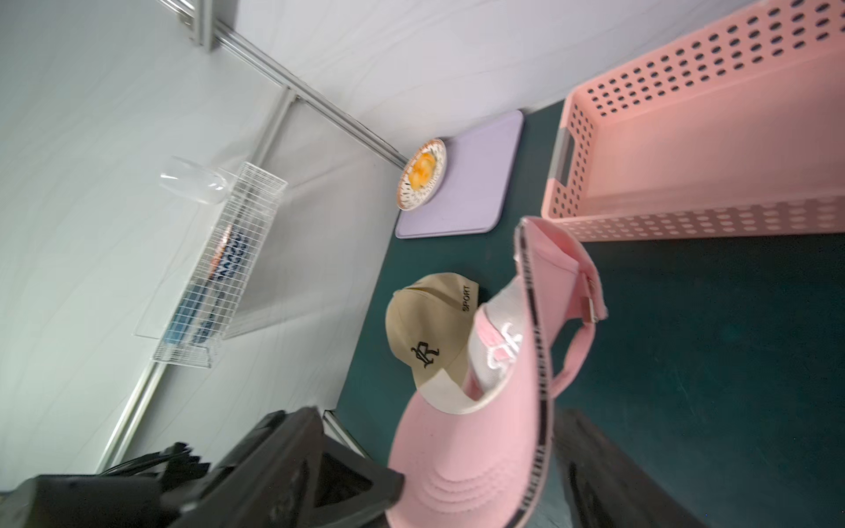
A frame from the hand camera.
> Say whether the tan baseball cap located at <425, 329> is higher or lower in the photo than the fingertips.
Higher.
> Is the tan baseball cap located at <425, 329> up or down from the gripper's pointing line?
Down.
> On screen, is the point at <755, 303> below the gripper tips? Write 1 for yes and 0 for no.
0.
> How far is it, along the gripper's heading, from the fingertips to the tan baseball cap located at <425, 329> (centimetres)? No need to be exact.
Approximately 33 centimetres.
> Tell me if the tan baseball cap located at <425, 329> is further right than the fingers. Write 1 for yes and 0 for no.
0
